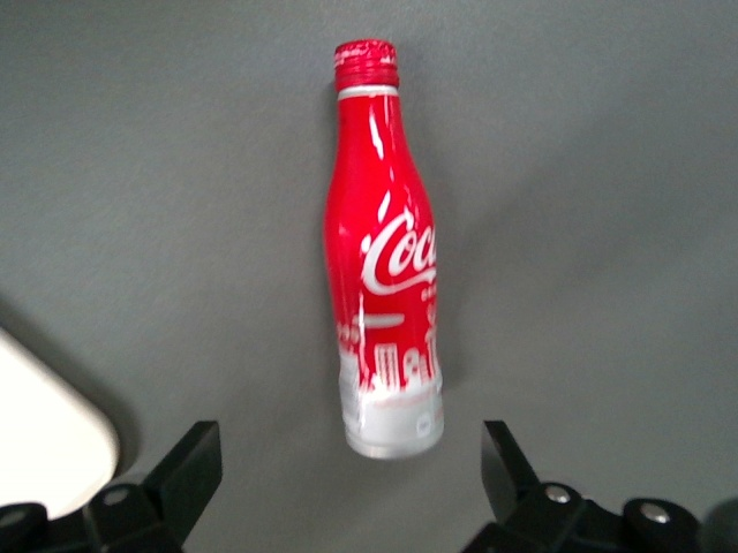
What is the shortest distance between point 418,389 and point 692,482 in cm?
22.4

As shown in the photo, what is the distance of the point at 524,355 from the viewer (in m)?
0.26

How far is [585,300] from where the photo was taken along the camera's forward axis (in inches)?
10.01

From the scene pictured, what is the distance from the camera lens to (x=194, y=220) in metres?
0.22

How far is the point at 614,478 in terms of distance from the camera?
0.28m

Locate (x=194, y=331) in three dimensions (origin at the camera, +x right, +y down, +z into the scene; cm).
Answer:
(-9.5, 2.8, 23.3)

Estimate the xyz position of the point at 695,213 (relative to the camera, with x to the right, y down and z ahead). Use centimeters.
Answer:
(18.3, -3.6, 25.0)

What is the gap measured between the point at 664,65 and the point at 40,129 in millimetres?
311

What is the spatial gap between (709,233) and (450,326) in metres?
0.16

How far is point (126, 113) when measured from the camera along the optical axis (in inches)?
8.19

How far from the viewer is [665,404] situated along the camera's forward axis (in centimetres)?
27.5

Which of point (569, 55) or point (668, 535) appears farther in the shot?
point (569, 55)

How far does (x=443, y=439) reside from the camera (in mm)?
263

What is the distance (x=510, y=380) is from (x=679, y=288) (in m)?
0.11

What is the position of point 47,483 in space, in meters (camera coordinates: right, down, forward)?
(-0.175, 0.111, 0.237)

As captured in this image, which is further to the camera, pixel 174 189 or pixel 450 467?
pixel 450 467

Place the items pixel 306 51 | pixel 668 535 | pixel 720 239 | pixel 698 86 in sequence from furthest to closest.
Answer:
pixel 720 239, pixel 698 86, pixel 306 51, pixel 668 535

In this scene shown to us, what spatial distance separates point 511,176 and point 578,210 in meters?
0.04

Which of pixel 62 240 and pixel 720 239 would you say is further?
pixel 720 239

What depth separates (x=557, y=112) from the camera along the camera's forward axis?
0.23 meters

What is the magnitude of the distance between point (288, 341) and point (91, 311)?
10.1 centimetres

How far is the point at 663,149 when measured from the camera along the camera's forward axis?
24.0 cm

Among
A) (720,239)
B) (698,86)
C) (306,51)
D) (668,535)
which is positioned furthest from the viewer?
(720,239)
